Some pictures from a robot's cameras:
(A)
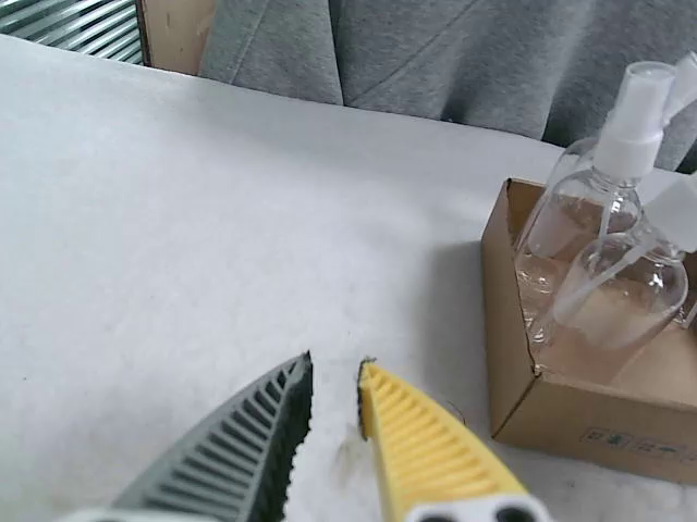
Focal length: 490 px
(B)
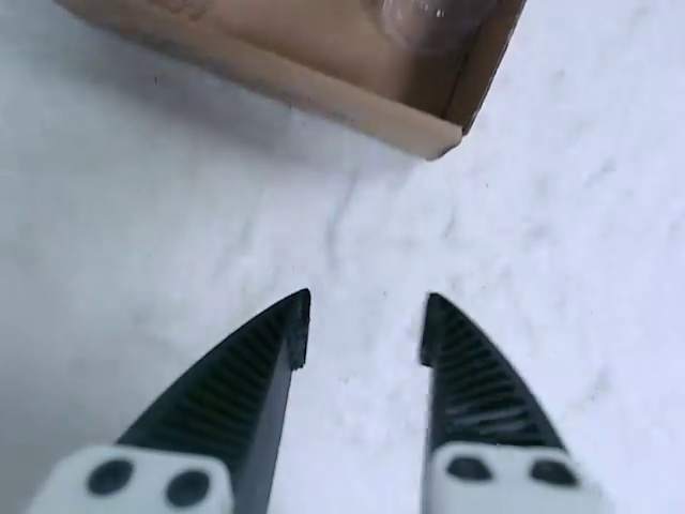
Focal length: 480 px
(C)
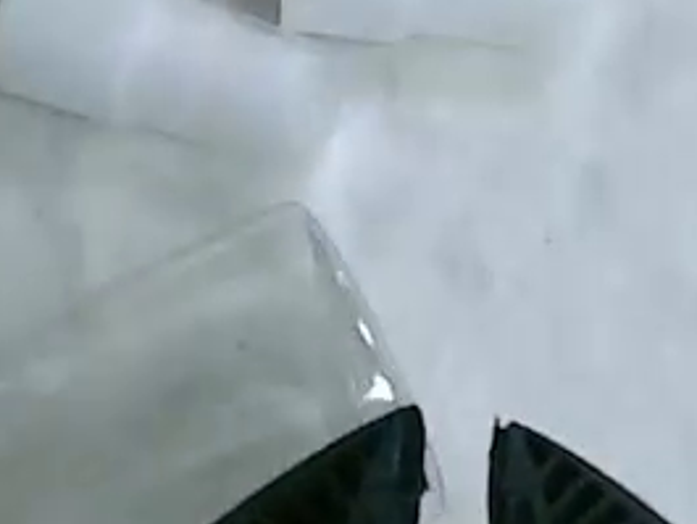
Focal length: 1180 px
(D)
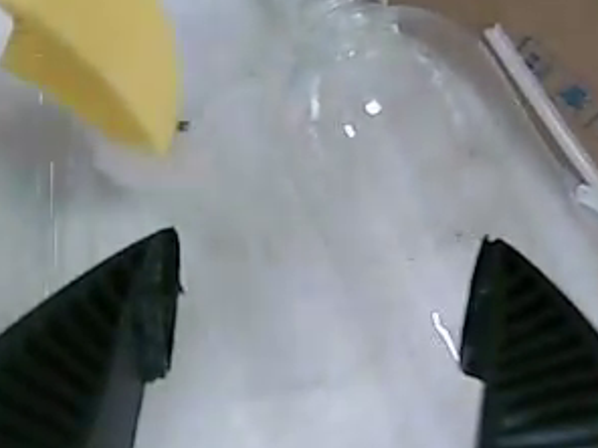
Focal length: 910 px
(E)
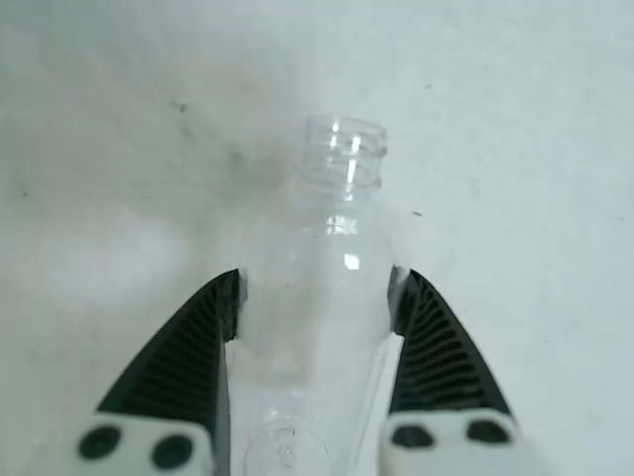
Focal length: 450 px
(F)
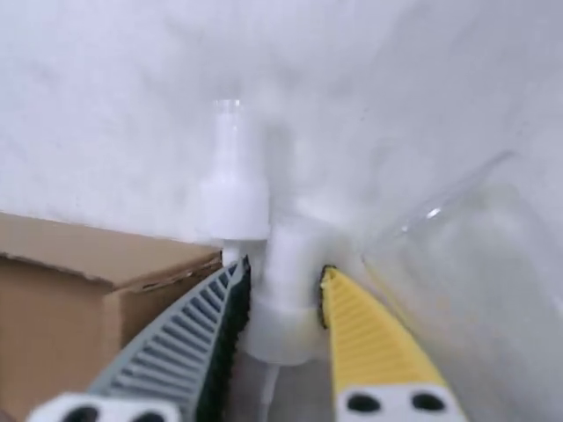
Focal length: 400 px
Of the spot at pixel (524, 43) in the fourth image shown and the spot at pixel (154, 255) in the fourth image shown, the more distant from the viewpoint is the spot at pixel (524, 43) in the fourth image shown.
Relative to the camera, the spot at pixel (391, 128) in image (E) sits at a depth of 138 mm.
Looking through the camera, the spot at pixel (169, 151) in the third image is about 175 mm away.
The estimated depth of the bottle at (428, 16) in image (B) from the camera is 215 mm.
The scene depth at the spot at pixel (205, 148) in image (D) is 195 mm.
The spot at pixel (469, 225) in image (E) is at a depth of 152 mm.
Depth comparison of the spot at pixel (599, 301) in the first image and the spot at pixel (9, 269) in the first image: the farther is the spot at pixel (9, 269) in the first image.
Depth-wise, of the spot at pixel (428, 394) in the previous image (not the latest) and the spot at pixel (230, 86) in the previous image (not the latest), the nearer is the spot at pixel (428, 394) in the previous image (not the latest).
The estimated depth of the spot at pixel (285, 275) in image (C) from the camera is 170 mm.
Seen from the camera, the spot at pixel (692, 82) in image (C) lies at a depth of 178 mm.
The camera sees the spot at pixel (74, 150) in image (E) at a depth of 129 mm.
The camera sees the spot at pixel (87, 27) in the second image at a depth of 209 mm.
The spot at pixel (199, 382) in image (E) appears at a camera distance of 93 mm.
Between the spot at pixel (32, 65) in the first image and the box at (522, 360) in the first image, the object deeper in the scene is the spot at pixel (32, 65) in the first image.
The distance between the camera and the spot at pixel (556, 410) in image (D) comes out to 101 mm.
